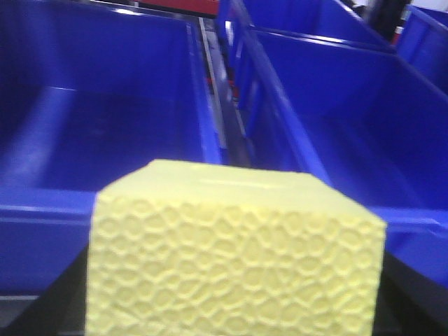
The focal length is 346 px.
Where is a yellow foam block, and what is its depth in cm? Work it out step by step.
Pixel: (234, 258)
Edges: (89, 248), (383, 248)
Size in pixels = 383 - 89 = 294 px
Actual size: about 6.1 cm
Depth = focal length * actual size / size in pixels = 346 * 6.1 / 294 = 7.2 cm
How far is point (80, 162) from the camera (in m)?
0.531
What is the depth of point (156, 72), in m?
0.677
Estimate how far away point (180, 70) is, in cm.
66.8
